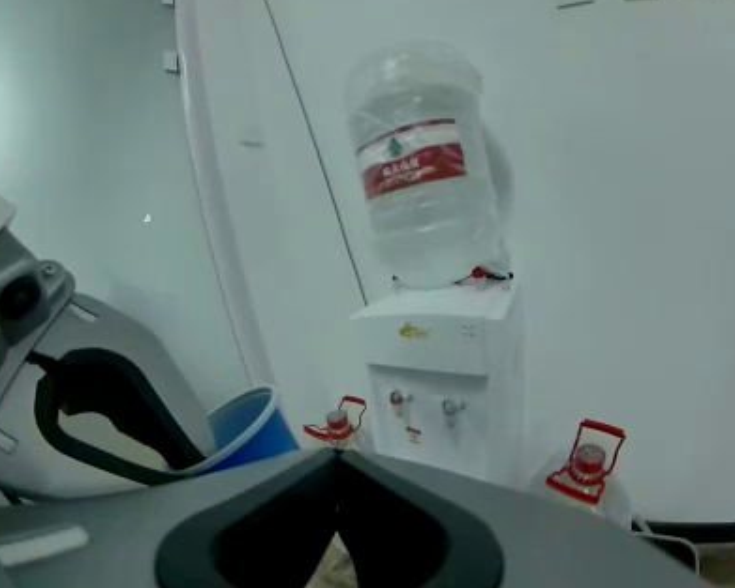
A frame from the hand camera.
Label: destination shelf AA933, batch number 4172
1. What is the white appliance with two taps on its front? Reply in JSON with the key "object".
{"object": "water dispenser"}
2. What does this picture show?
A white water dispenser with a large bottle on top stands against a pale wall, with red-handled bottles and a blue bin nearby and dark gripper parts in the foreground.
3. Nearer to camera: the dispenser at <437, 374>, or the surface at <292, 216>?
the dispenser at <437, 374>
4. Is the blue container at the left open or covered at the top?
The blue container is open at the top.
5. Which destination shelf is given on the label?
The destination shelf is AA933.
